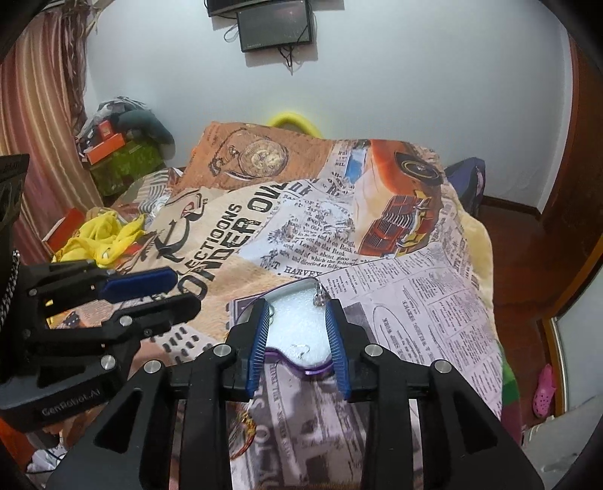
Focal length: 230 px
Need depth of the spot at pixel x=170, y=152 from the camera. I need it in centimeters.
roughly 150.6 cm
How much distance separates the camera from the spot at pixel x=221, y=130, in centimeters?
roughly 61.5 cm
i need the depth for the spot at pixel x=259, y=63
I need it in centimeters.
roughly 100.3 cm
Which is further off, the spot at pixel x=307, y=106 or the spot at pixel x=378, y=230?
the spot at pixel x=307, y=106
Please estimate how far the spot at pixel x=378, y=230 lies from the spot at pixel x=221, y=130. I need it in centimeters.
roughly 55.6 cm
